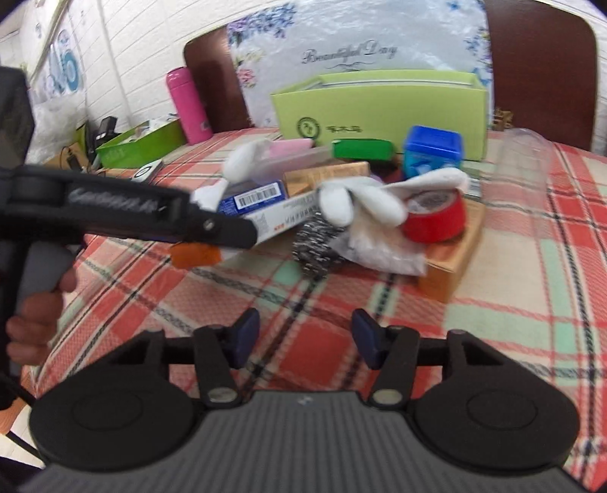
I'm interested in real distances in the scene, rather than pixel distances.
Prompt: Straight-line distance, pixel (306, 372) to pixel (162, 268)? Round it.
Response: 0.18 meters

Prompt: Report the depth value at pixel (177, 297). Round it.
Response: 0.21 meters

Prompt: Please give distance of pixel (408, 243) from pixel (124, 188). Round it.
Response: 0.15 meters

